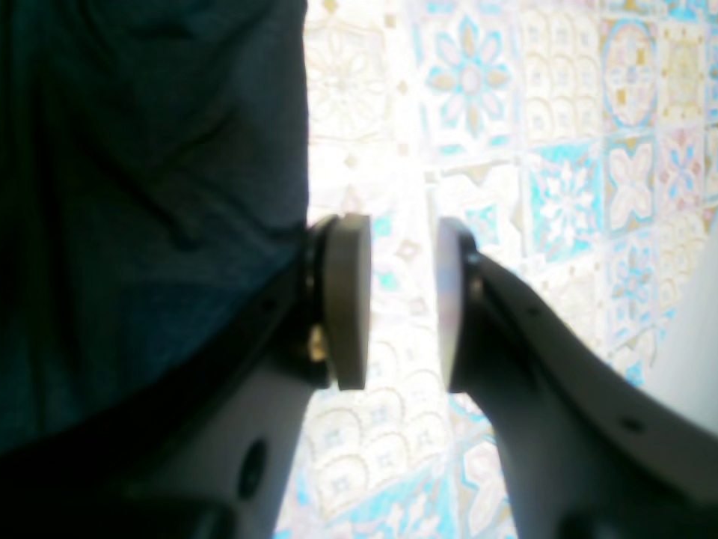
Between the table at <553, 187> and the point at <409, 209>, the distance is 13.0 centimeters.
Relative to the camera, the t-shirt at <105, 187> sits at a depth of 16.6 centimeters.
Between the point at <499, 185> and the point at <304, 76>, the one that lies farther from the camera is the point at <499, 185>.
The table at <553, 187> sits 29.0 centimeters from the camera.
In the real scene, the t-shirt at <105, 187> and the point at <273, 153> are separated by 6.7 centimeters, point to point.
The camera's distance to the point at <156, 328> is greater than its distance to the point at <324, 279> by 8.7 centimeters.
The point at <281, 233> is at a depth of 19.6 centimeters.
